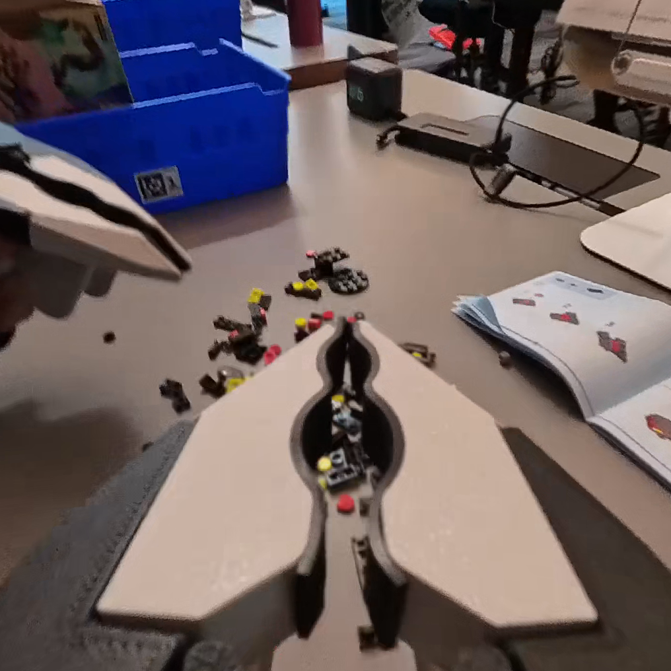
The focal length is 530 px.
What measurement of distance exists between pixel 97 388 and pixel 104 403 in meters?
0.017

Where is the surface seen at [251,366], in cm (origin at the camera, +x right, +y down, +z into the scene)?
(-5.5, 2.2, 35.5)

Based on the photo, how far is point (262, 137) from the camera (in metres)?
0.536

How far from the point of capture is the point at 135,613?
0.063 m

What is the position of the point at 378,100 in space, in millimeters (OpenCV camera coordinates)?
(58, -300, 709)

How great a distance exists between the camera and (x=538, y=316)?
0.355 metres

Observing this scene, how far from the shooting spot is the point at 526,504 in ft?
0.253

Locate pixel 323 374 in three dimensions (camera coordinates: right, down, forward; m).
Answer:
(-0.002, 0.008, 0.108)

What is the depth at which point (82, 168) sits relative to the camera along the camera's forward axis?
29.2 cm

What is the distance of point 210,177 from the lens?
0.539 m

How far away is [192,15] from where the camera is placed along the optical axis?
83.8 cm

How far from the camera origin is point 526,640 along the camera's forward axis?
0.059 meters

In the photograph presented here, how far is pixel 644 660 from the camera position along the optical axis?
0.186 feet
